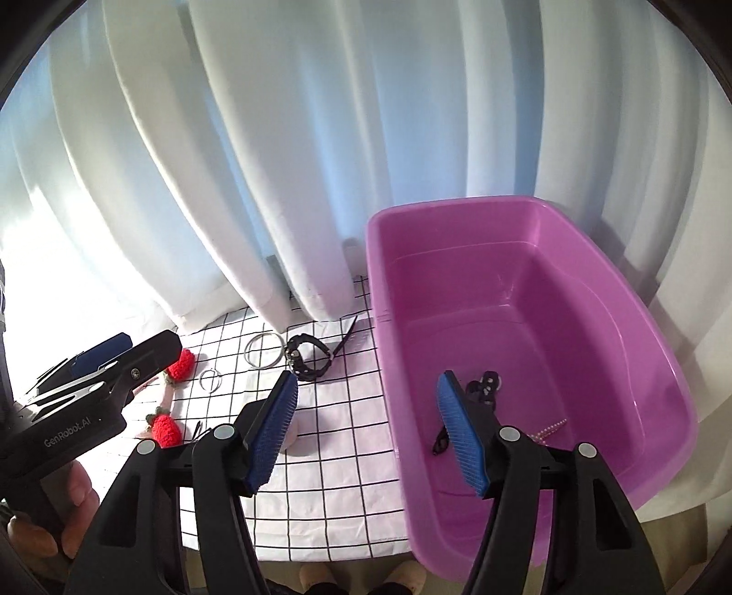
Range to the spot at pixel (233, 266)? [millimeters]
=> Roughly 368 mm.
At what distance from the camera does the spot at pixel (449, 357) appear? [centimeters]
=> Roughly 38.8 cm.
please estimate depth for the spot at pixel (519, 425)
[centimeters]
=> Roughly 29.9 cm.
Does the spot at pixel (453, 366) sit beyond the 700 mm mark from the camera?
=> No.
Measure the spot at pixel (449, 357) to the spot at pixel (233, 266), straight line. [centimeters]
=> Roughly 33.6 cm.
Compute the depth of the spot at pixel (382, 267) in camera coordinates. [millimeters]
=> Roughly 253 mm.
